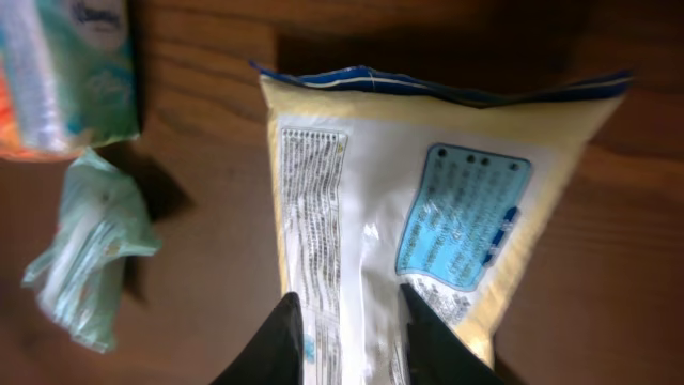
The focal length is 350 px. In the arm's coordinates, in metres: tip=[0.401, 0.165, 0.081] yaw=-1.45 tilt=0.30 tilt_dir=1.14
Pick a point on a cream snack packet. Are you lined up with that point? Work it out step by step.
Cream snack packet: at (421, 176)
Going straight down, the gripper lands at: (369, 248)
Gap right in the picture ~ 0.018 m
Gap up in the picture ~ 0.031 m
Picture right, in the arm's axes = (cos(yaw), sin(yaw)) = (cos(-1.45), sin(-1.45)) = (0.121, -0.993)
Picture up, in the arm's axes = (-sin(yaw), cos(yaw)) = (0.993, 0.121)
Move = gap right * picture right + gap up * picture up = 0.018 * (0.121, -0.993) + 0.031 * (0.993, 0.121) = (0.033, -0.014) m
Target = tip + move = (0.401, 0.165) + (0.033, -0.014) = (0.434, 0.151) m
Distance to move = sqrt(0.033**2 + (-0.014)**2) = 0.036 m
Lined up (within 0.02 m)? 0.036 >= 0.02, so no
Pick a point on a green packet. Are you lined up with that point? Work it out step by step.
Green packet: at (75, 274)
Going straight down, the gripper lands at: (369, 248)
Gap right in the picture ~ -0.168 m
Gap up in the picture ~ -0.039 m
Picture right, in the arm's axes = (cos(yaw), sin(yaw)) = (cos(-1.45), sin(-1.45)) = (0.121, -0.993)
Picture up, in the arm's axes = (-sin(yaw), cos(yaw)) = (0.993, 0.121)
Move = gap right * picture right + gap up * picture up = -0.168 * (0.121, -0.993) + (-0.039) * (0.993, 0.121) = (-0.059, 0.162) m
Target = tip + move = (0.401, 0.165) + (-0.059, 0.162) = (0.342, 0.327) m
Distance to move = sqrt((-0.059)**2 + 0.162**2) = 0.172 m
Lined up (within 0.02 m)? 0.172 >= 0.02, so no
